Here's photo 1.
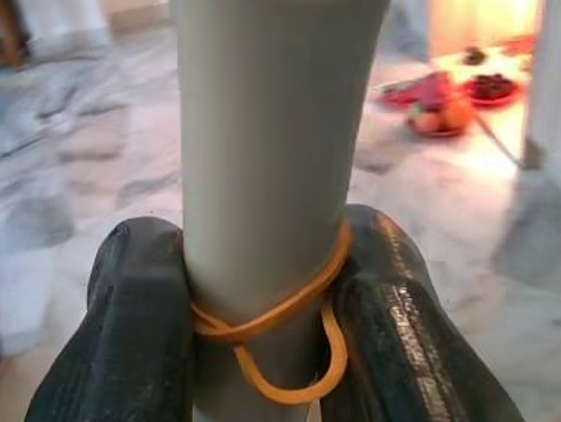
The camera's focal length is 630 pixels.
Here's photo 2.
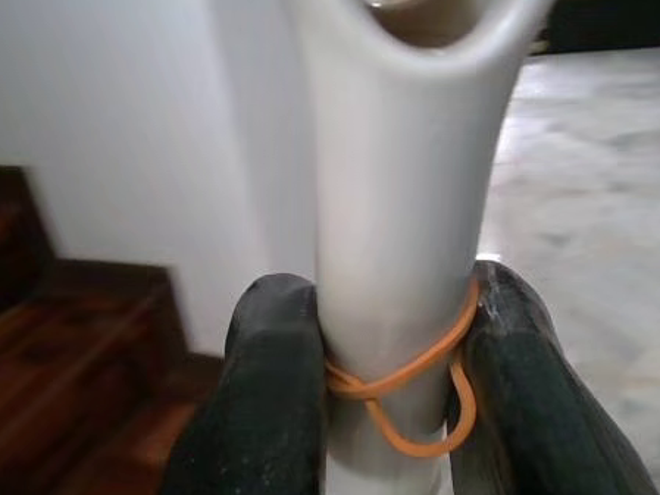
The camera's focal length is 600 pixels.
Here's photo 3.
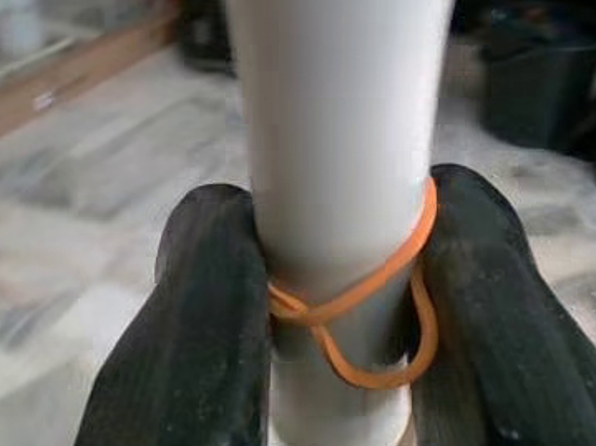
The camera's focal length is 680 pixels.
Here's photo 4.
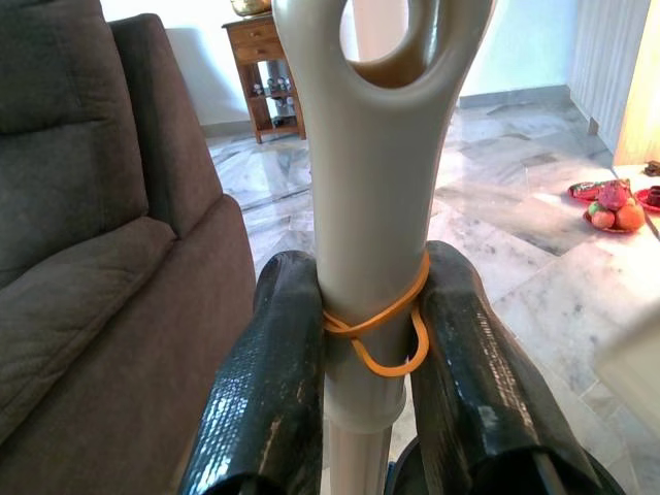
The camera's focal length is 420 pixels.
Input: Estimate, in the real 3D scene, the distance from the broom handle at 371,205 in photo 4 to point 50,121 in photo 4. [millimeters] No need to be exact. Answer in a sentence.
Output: As the crow flies, the broom handle at 371,205 in photo 4 to point 50,121 in photo 4 is 919 millimeters.
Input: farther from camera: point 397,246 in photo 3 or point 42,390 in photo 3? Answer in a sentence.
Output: Of point 397,246 in photo 3 and point 42,390 in photo 3, the one sitting further away is point 42,390 in photo 3.
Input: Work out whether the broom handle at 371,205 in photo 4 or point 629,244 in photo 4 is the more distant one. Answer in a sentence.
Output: In terms of distance to the camera, between the broom handle at 371,205 in photo 4 and point 629,244 in photo 4 the larger belongs to point 629,244 in photo 4.
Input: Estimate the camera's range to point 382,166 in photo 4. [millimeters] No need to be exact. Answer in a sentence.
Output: Point 382,166 in photo 4 is at a depth of 62 millimeters.
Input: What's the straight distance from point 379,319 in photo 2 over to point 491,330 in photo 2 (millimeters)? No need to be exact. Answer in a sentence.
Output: The distance of point 379,319 in photo 2 from point 491,330 in photo 2 is about 14 millimeters.
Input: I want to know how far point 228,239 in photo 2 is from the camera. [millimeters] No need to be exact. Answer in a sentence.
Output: The camera's distance to point 228,239 in photo 2 comes out to 827 millimeters.
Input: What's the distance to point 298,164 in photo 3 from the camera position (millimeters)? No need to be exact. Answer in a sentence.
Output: The camera is separated from point 298,164 in photo 3 by 71 millimeters.
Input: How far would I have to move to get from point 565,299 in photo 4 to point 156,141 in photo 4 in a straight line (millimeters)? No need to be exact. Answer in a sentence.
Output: The real-world distance between point 565,299 in photo 4 and point 156,141 in photo 4 is approximately 1123 millimeters.
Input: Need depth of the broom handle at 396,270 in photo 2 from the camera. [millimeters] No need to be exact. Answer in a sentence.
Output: In camera coordinates, the broom handle at 396,270 in photo 2 has a depth of 69 millimeters.
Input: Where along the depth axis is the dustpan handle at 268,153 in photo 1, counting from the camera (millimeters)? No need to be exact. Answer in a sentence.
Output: The camera sees the dustpan handle at 268,153 in photo 1 at a depth of 66 millimeters.
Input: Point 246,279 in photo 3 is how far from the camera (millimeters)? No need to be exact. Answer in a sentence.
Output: Point 246,279 in photo 3 is at a depth of 69 millimeters.
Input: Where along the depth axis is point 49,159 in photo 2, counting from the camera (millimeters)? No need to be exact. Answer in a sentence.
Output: The depth of point 49,159 in photo 2 is 884 millimeters.
